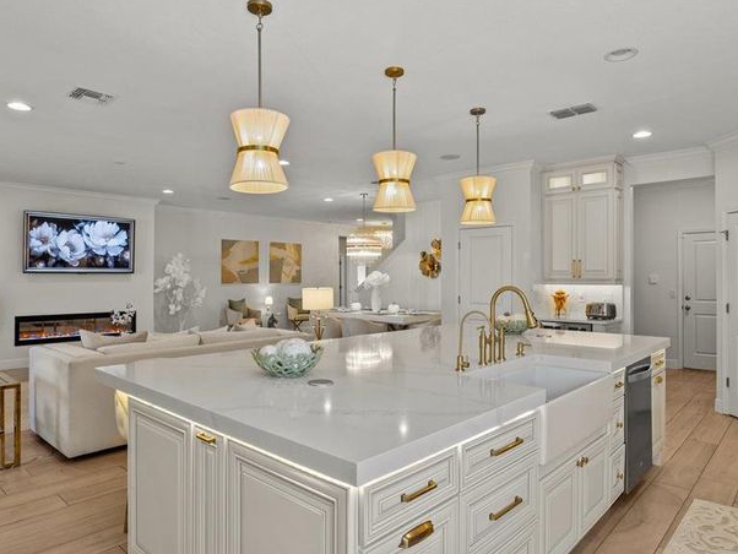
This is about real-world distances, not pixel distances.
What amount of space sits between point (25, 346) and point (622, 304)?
27.0 feet

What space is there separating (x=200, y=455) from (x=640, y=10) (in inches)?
112

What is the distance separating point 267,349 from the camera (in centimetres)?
213

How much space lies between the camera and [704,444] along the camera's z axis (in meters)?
4.07

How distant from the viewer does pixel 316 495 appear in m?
1.33

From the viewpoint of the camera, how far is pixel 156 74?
3303 millimetres

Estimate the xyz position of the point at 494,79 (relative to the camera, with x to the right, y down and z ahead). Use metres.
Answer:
(0.84, -1.33, 3.41)

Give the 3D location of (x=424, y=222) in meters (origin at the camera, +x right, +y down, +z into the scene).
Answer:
(0.91, -0.88, 8.21)

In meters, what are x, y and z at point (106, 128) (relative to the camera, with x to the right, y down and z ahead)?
(-2.36, -1.34, 4.55)

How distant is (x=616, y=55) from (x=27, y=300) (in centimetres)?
810

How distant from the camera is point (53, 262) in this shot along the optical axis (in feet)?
25.2

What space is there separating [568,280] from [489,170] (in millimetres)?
1627

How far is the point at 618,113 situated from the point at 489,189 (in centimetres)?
125

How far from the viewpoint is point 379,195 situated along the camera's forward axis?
10.3ft

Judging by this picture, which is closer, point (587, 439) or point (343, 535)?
point (343, 535)

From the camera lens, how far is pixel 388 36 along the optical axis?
2.77 metres

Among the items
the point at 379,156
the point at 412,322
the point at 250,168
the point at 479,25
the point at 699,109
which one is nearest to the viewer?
the point at 250,168

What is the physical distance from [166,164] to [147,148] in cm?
74

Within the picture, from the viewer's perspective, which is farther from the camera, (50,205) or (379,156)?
(50,205)

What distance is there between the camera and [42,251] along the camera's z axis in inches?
298

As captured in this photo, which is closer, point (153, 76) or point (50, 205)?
point (153, 76)

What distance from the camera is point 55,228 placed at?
7.67 meters

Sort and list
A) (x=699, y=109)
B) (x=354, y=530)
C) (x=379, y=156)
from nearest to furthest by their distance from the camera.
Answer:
(x=354, y=530) < (x=379, y=156) < (x=699, y=109)
